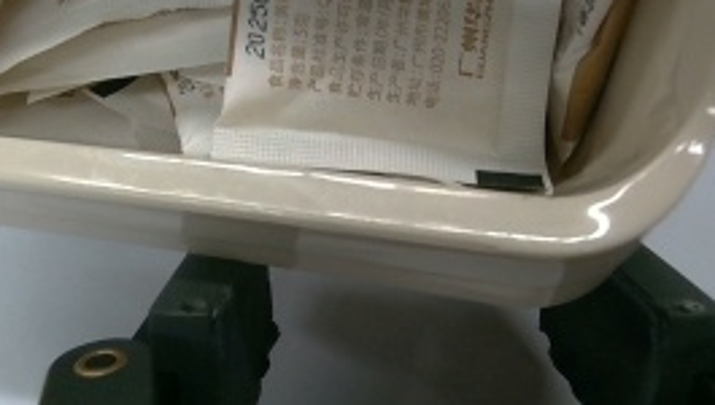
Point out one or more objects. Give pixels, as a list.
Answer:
- printed sachet (397, 28)

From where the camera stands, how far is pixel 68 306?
131 mm

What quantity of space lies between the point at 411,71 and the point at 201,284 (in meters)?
0.039

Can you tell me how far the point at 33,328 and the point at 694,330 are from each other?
0.421 feet

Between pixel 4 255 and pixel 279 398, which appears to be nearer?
pixel 279 398

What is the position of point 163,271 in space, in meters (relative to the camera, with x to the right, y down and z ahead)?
(-0.043, 0.015, 0.130)

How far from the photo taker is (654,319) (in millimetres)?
67

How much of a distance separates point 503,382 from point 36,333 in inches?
3.96

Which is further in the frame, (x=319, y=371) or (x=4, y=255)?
(x=4, y=255)

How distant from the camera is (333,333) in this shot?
0.394 feet

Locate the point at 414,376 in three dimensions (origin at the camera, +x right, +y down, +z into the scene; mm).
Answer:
(11, 34, 114)

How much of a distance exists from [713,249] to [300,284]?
8.6 cm

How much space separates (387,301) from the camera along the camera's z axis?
122 mm

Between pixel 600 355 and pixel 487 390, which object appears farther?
pixel 487 390

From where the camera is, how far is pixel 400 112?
8.0 cm

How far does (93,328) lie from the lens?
0.128 metres

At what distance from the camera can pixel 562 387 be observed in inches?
4.31

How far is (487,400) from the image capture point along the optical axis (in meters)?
0.110
